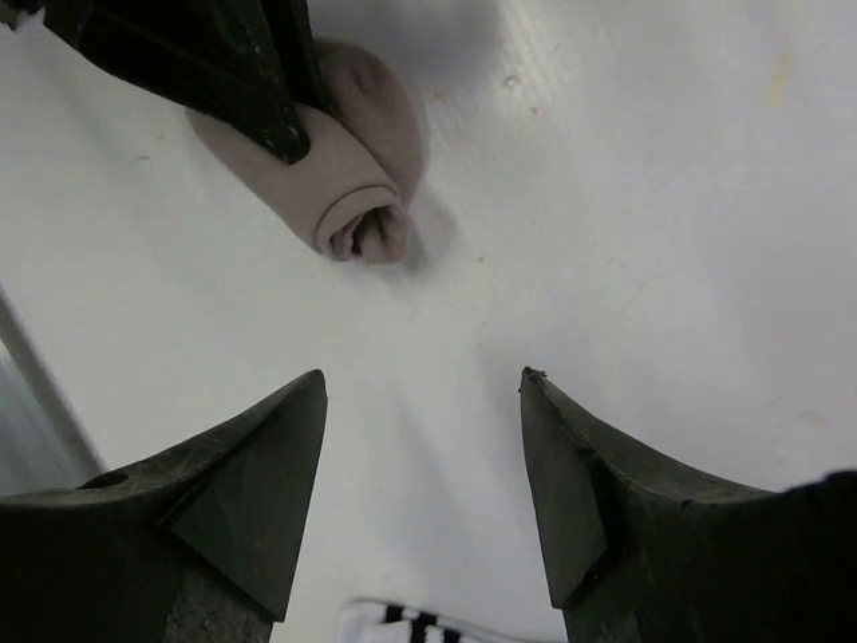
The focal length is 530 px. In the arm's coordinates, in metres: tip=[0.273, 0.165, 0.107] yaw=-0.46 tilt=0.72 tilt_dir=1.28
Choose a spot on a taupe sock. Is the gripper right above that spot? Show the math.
Taupe sock: pixel (343, 200)
Where the gripper would land: (461, 324)
Offset right in the image ≈ -0.040 m
Offset up in the image ≈ 0.054 m
Image right, in the arm's axes = (cos(yaw), sin(yaw)) = (cos(-0.46), sin(-0.46)) = (0.896, -0.444)
Image up, in the arm's axes = (-sin(yaw), cos(yaw)) = (0.444, 0.896)
Move = offset right × image right + offset up × image up = -0.040 × (0.896, -0.444) + 0.054 × (0.444, 0.896) = (-0.012, 0.066) m
Goal = tip + move = (0.273, 0.165) + (-0.012, 0.066) = (0.261, 0.231) m
Distance to move = √((-0.012)² + 0.066²) = 0.067 m
Lined up (within 0.02 m)? 0.067 ≥ 0.02, so no
